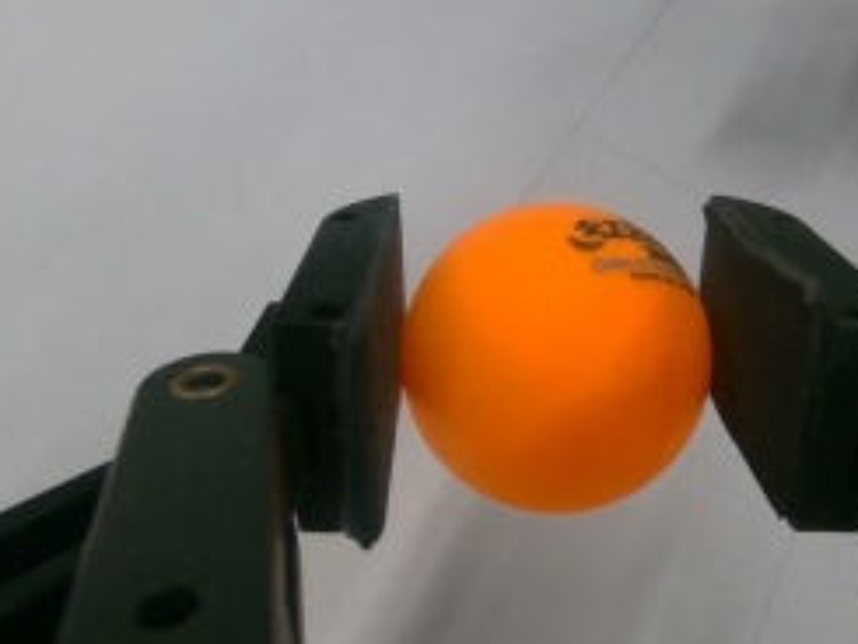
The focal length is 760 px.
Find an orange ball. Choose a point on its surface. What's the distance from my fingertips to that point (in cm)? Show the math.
Where the fingertips would meet: pixel (537, 293), depth ~ 10.8 cm
Orange ball: pixel (551, 334), depth ~ 7.7 cm
Ahead = object depth - fingertip depth = 7.7 - 10.8 = -3.1 cm
Right of the fingertips ~ 0.0 cm
Down from the fingertips ~ 0.5 cm
Straight-line distance = sqrt(ahead**2 + right**2 + down**2) = sqrt((-3.1)**2 + 0.0**2 + 0.5**2) = 3.1 cm
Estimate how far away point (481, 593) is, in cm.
14.8
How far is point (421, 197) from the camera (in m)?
0.195
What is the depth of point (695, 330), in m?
0.085
